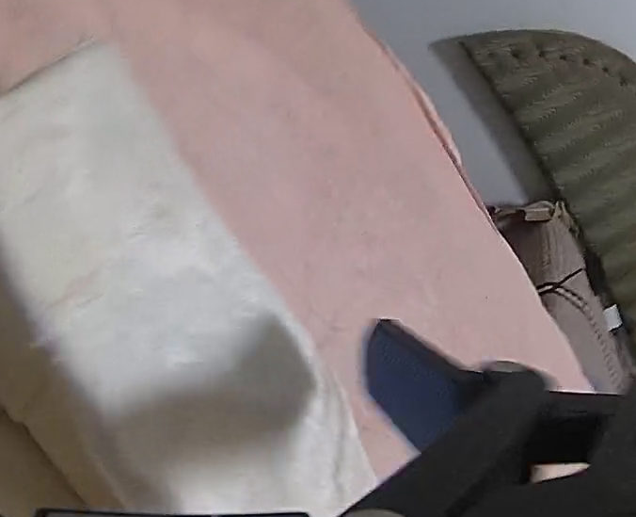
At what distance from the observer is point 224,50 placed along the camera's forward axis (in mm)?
377

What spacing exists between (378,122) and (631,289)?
1194 mm

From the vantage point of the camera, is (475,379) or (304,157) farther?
(304,157)

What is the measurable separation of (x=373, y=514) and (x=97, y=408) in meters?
0.10

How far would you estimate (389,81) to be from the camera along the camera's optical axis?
615mm

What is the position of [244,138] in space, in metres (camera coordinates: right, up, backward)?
(-0.037, 0.061, -0.355)

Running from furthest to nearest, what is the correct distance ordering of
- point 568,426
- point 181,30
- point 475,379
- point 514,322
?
point 514,322 → point 181,30 → point 475,379 → point 568,426

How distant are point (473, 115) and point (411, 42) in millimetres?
200

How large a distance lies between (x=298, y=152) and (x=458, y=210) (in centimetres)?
26.0

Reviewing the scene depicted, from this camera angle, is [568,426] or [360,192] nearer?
[568,426]

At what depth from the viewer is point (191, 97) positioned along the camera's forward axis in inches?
12.99

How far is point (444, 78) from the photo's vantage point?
4.697 ft

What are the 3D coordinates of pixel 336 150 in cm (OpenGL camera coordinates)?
(1.2, 6.8, -44.8)

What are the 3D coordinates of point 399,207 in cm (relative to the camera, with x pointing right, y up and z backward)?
(5.8, 3.5, -49.7)

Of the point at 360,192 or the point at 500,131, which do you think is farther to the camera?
the point at 500,131

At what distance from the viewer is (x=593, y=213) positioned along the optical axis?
4.746ft

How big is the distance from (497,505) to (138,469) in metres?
0.10

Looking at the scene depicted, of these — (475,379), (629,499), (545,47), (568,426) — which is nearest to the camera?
(629,499)

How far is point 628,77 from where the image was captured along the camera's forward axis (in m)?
1.32

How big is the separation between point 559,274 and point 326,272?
957 millimetres

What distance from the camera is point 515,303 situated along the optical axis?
660 mm

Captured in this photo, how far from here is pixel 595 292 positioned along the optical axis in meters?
1.39

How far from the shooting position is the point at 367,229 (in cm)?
43.8
